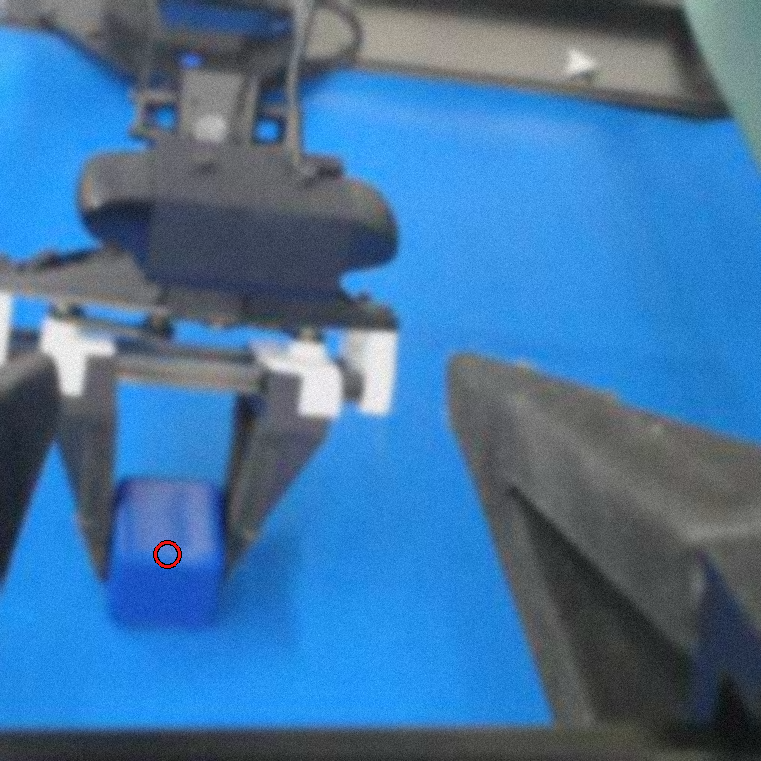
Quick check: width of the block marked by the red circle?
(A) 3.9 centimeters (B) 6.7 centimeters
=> (A)
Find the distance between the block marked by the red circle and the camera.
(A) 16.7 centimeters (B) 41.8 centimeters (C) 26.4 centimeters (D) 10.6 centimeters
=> (B)
